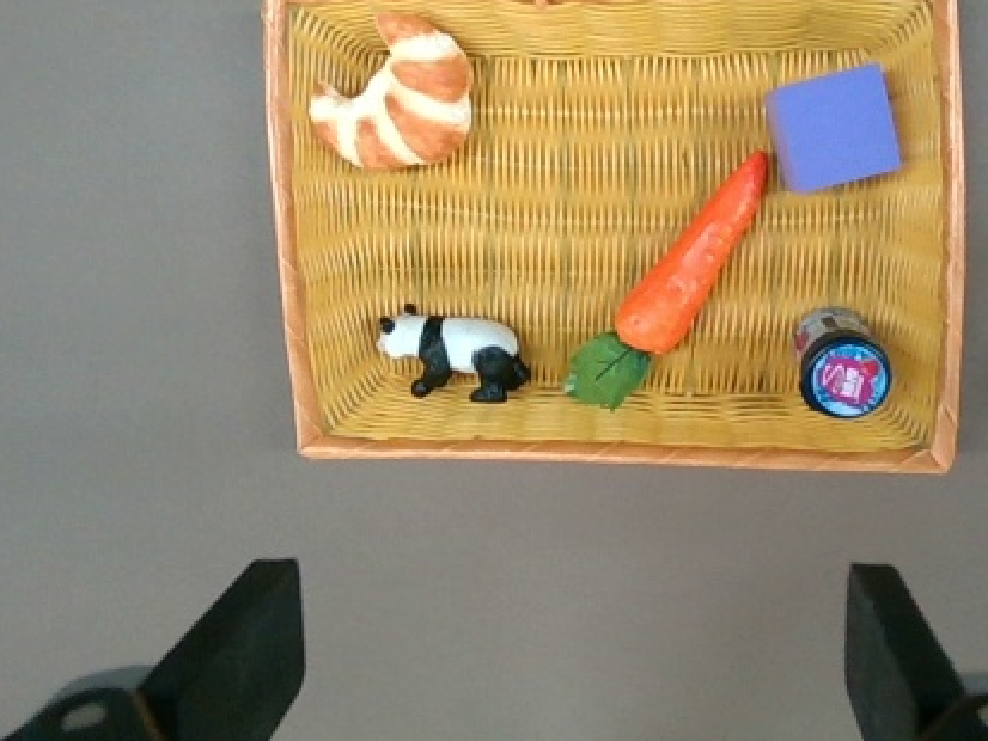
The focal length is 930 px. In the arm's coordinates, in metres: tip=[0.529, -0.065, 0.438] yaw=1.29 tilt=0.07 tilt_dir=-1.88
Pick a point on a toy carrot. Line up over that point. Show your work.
Toy carrot: pixel (654, 319)
Going straight down, the gripper lands at: (662, 314)
Gap right in the picture ≈ -0.005 m
Gap up in the picture ≈ -0.004 m
Picture right, in the arm's axes = (cos(yaw), sin(yaw)) = (cos(1.29), sin(1.29)) = (0.277, 0.961)
Picture up, in the arm's axes = (-sin(yaw), cos(yaw)) = (-0.961, 0.277)
Move = gap right · picture right + gap up · picture up = -0.005 · (0.277, 0.961) + (-0.004) · (-0.961, 0.277) = (0.002, -0.006) m
Goal = tip + move = (0.529, -0.065) + (0.002, -0.006) = (0.531, -0.071) m
Length of the move = √(0.002² + (-0.006)²) = 0.006 m
Lined up before the move (within 0.02 m)? 0.006 < 0.02, so yes
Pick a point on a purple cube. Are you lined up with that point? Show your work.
Purple cube: pixel (833, 125)
Going straight down, the gripper lands at: (662, 314)
Gap right in the picture ≈ 0.098 m
Gap up in the picture ≈ 0.108 m
Picture right, in the arm's axes = (cos(yaw), sin(yaw)) = (cos(1.29), sin(1.29)) = (0.277, 0.961)
Picture up, in the arm's axes = (-sin(yaw), cos(yaw)) = (-0.961, 0.277)
Move = gap right · picture right + gap up · picture up = 0.098 · (0.277, 0.961) + 0.108 · (-0.961, 0.277) = (-0.077, 0.124) m
Goal = tip + move = (0.529, -0.065) + (-0.077, 0.124) = (0.452, 0.059) m
Length of the move = √((-0.077)² + 0.124²) = 0.146 m
Lined up (within 0.02 m)? 0.146 ≥ 0.02, so no
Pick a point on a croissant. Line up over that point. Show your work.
Croissant: pixel (410, 120)
Going straight down, the gripper lands at: (662, 314)
Gap right in the picture ≈ -0.147 m
Gap up in the picture ≈ 0.119 m
Picture right, in the arm's axes = (cos(yaw), sin(yaw)) = (cos(1.29), sin(1.29)) = (0.277, 0.961)
Picture up, in the arm's axes = (-sin(yaw), cos(yaw)) = (-0.961, 0.277)
Move = gap right · picture right + gap up · picture up = -0.147 · (0.277, 0.961) + 0.119 · (-0.961, 0.277) = (-0.155, -0.108) m
Goal = tip + move = (0.529, -0.065) + (-0.155, -0.108) = (0.374, -0.173) m
Length of the move = √((-0.155)² + (-0.108)²) = 0.189 m
Lined up before the move (within 0.02 m)? 0.189 ≥ 0.02, so no
